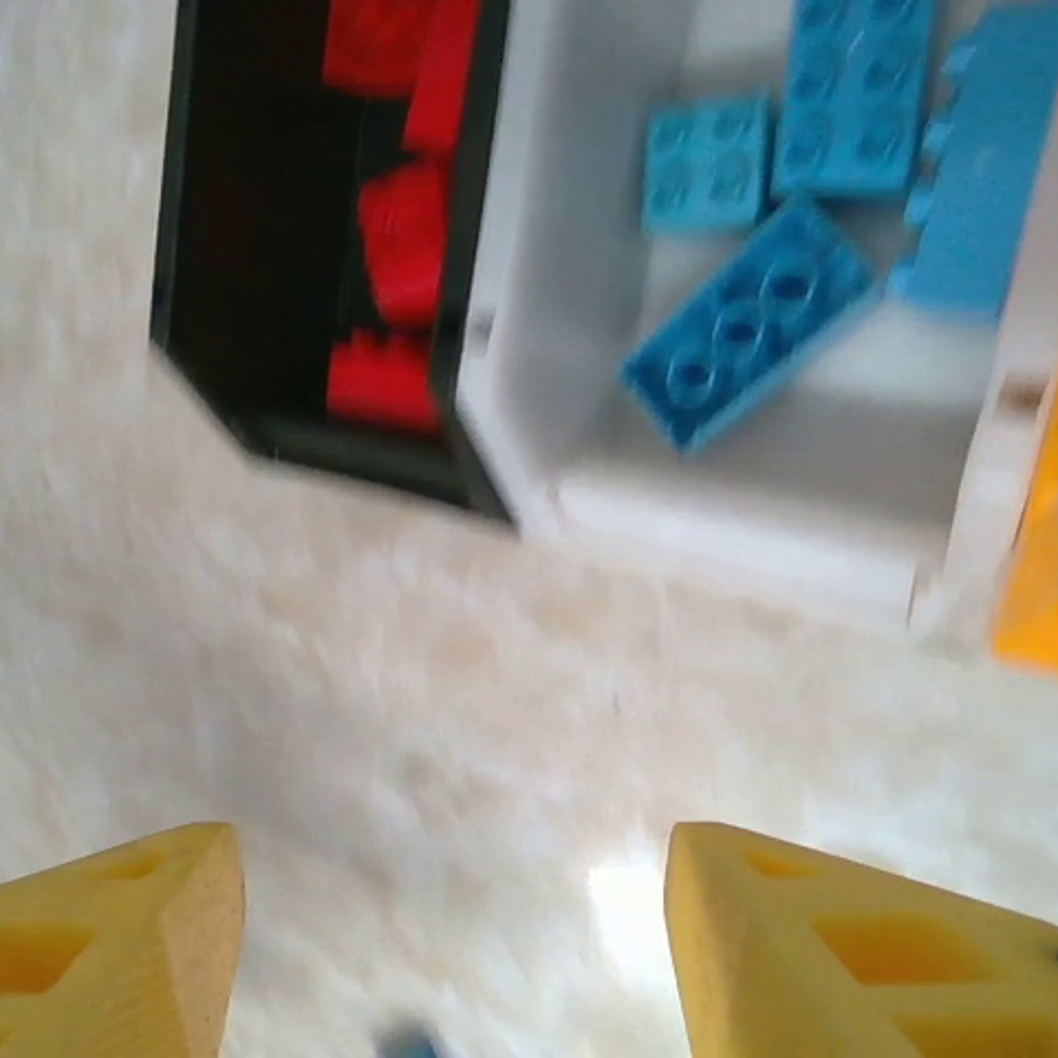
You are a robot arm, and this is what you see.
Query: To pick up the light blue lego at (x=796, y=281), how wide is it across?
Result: roughly 3.3 centimetres
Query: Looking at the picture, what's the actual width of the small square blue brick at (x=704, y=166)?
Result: roughly 3.2 centimetres
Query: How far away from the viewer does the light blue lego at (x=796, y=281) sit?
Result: roughly 22.1 centimetres
